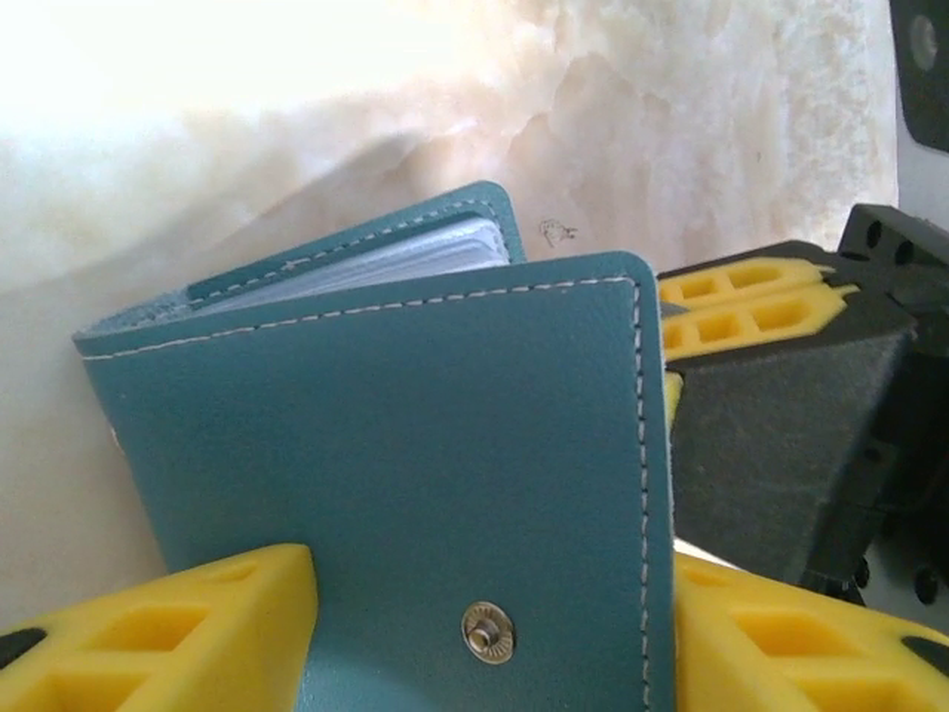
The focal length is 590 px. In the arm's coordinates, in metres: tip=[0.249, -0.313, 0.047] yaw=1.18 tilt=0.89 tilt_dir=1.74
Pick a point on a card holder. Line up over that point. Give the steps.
Card holder: pixel (452, 433)
Where the gripper would land: (469, 573)
Error right in the picture ≈ -0.015 m
Error up in the picture ≈ 0.025 m
Picture right, in the arm's axes = (cos(yaw), sin(yaw)) = (cos(1.18), sin(1.18)) = (0.381, 0.925)
Picture up, in the arm's axes = (-sin(yaw), cos(yaw)) = (-0.925, 0.381)
Move = error right * picture right + error up * picture up = -0.015 * (0.381, 0.925) + 0.025 * (-0.925, 0.381) = (-0.029, -0.004) m
Goal = tip + move = (0.249, -0.313) + (-0.029, -0.004) = (0.220, -0.317) m
Distance to move = sqrt((-0.029)^2 + (-0.004)^2) = 0.029 m
Lined up to begin with (within 0.02 m)? 0.029 >= 0.02, so no
